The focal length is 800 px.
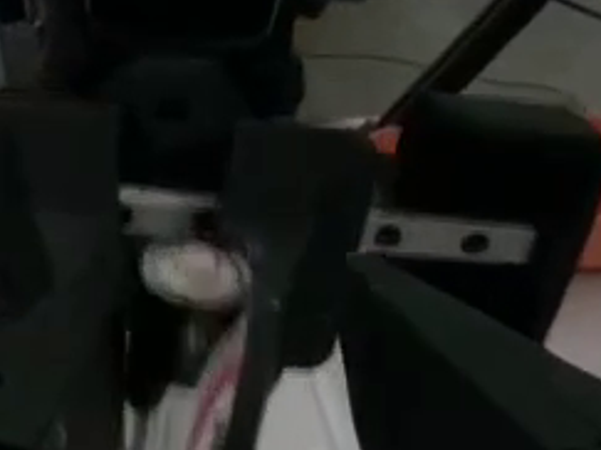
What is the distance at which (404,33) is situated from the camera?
3731 mm

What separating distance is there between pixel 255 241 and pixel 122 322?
0.06m

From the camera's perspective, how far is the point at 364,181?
162 mm

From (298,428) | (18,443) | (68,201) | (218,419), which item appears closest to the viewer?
(18,443)

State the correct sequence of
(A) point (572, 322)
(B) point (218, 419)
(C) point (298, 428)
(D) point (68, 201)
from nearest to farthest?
(B) point (218, 419) < (D) point (68, 201) < (C) point (298, 428) < (A) point (572, 322)

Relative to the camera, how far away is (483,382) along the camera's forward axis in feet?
0.24

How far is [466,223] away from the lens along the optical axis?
186 mm

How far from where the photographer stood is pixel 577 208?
184mm

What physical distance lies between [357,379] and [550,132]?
0.322 ft

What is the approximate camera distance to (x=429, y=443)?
0.08m

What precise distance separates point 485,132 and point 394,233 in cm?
3.0

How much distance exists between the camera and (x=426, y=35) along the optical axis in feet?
12.20

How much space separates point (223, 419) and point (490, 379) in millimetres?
40

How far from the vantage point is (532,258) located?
7.48 inches

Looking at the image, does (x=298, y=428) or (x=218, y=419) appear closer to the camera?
(x=218, y=419)

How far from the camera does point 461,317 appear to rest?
88mm

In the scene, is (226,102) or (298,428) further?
(298,428)

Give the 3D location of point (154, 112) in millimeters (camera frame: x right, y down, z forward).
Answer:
(-32, -25, 172)

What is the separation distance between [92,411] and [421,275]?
127 mm

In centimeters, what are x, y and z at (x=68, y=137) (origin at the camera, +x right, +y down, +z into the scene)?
(-4.4, -1.7, 14.8)

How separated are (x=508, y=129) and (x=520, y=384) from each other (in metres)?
0.11

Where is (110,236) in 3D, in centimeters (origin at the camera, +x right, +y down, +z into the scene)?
(-3.5, 0.2, 14.4)
